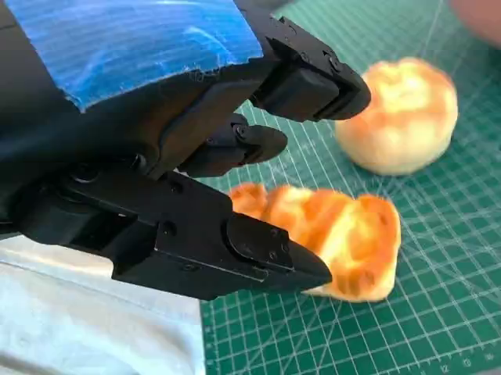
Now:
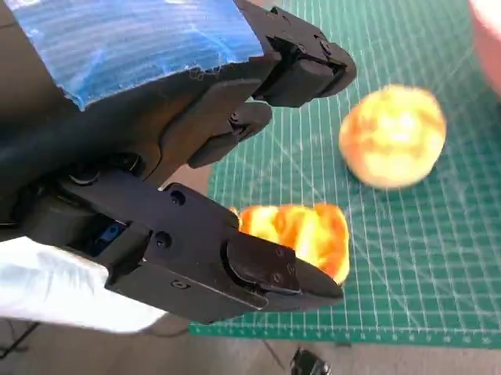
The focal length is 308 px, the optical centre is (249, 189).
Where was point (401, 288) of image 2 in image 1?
[484, 279]
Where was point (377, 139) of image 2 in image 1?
[386, 111]
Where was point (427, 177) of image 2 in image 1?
[449, 148]
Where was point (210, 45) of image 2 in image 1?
moved
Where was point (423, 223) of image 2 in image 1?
[471, 196]
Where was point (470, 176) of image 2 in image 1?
[498, 133]
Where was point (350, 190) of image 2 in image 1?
[366, 186]
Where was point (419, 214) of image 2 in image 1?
[460, 188]
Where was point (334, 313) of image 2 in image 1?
[412, 341]
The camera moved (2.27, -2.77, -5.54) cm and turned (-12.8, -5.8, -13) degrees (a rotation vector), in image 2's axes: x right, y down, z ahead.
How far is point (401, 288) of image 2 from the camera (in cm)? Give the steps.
Match in image 1: (484, 279)
Lens distortion: small
With the camera's turn undone = (484, 279) rotated by (12.8, 5.8, 13) degrees = (501, 267)
Parallax in x = 501 - 401 = 100 px
Pixels from centre = 501 - 249 = 252 px
Depth = (focal length * move right - pixels from centre * move ahead) / parallax = (308 * 2.27 - 252 * (-5.54)) / 100 = (699.16 - (-1396.08)) / 100 = 2095.24 / 100 = 21.0 cm
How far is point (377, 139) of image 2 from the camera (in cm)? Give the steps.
Match in image 1: (386, 111)
Lens distortion: small
With the camera's turn undone = (386, 111) rotated by (12.8, 5.8, 13) degrees = (463, 68)
Parallax in x = 463 - 377 = 86 px
Pixels from centre = 463 - 249 = 214 px
Depth = (focal length * move right - pixels from centre * move ahead) / parallax = (308 * 2.27 - 214 * (-5.54)) / 86 = (699.16 - (-1185.56)) / 86 = 1884.72 / 86 = 21.9 cm
